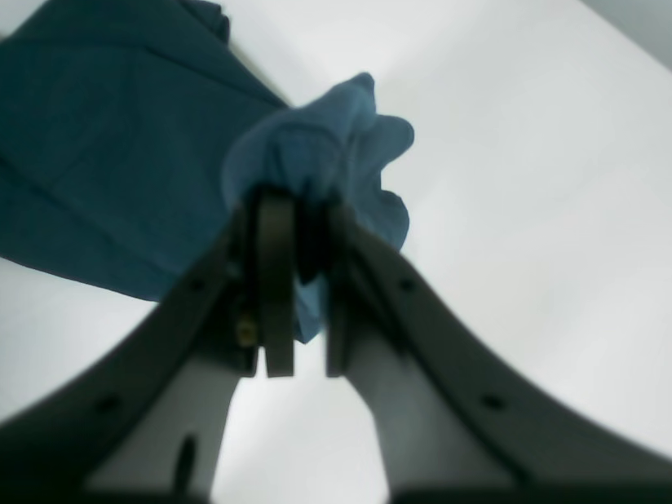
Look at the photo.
The distance from the camera to the point at (639, 294) is 41.0 cm.
Comparing the point at (400, 96) with the point at (138, 49), the object at greater depth is the point at (400, 96).
The distance from the camera to the point at (528, 214) minus the distance to the point at (386, 390) comes out to 32.6 cm.
The z-distance from the camera to the point at (652, 357) is 39.9 cm.
The range from the camera to the point at (126, 297) is 32.4 cm.
